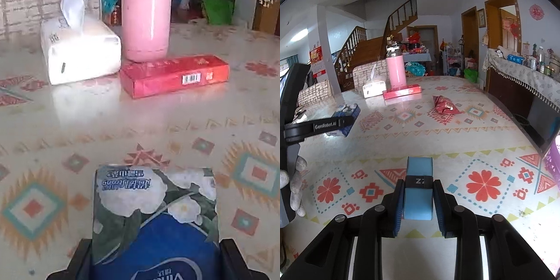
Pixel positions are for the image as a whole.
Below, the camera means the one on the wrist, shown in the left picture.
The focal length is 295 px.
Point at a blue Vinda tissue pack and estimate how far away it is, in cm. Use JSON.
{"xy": [158, 259], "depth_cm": 10.5}
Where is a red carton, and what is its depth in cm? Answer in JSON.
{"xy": [175, 81], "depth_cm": 33.8}
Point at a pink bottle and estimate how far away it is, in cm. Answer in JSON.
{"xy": [147, 9], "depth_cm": 35.0}
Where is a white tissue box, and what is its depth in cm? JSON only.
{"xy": [81, 52], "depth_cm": 33.4}
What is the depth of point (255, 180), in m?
0.242
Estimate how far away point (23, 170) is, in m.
0.239
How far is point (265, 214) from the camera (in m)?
0.215
